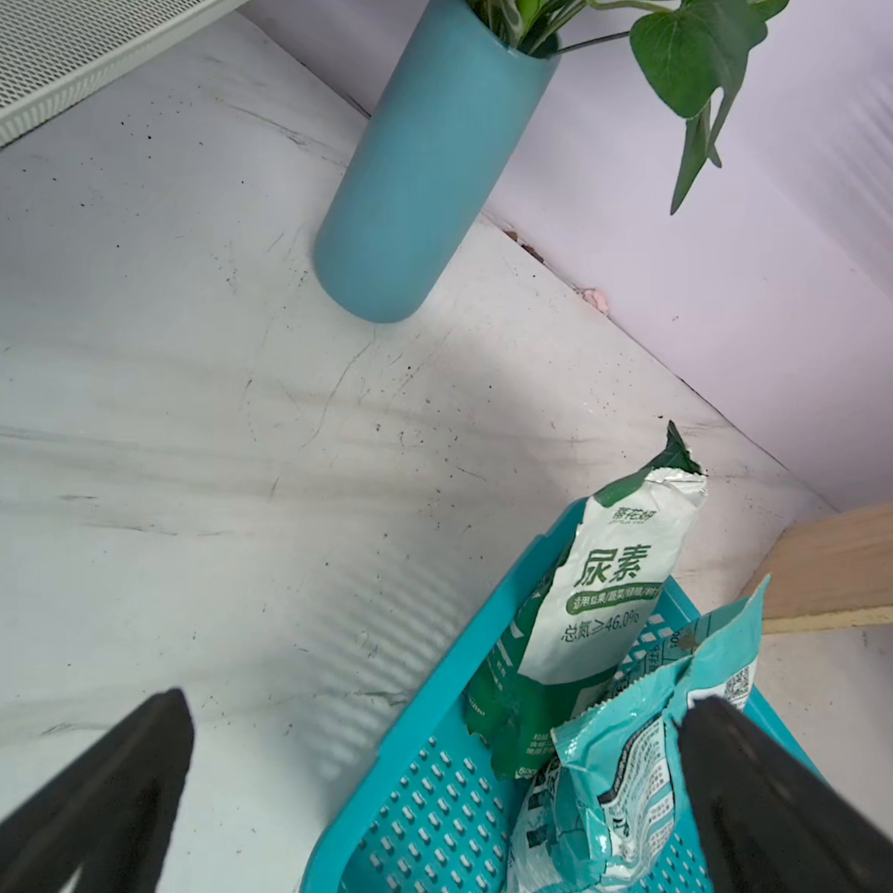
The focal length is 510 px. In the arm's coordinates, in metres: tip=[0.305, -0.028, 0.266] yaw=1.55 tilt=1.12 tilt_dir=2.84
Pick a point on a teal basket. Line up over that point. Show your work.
Teal basket: at (418, 834)
Going straight down, the gripper lands at: (219, 765)
Offset right in the image ~ 0.117 m
Offset up in the image ~ -0.031 m
Image right, in the arm's axes = (cos(yaw), sin(yaw)) = (cos(1.55), sin(1.55)) = (0.021, 1.000)
Image up, in the arm's axes = (-sin(yaw), cos(yaw)) = (-1.000, 0.021)
Move = offset right * image right + offset up * image up = 0.117 * (0.021, 1.000) + (-0.031) * (-1.000, 0.021) = (0.033, 0.116) m
Goal = tip + move = (0.305, -0.028) + (0.033, 0.116) = (0.338, 0.088) m
Length of the move = sqrt(0.033**2 + 0.116**2) = 0.121 m
Lined up already (within 0.02 m)? 0.121 >= 0.02, so no
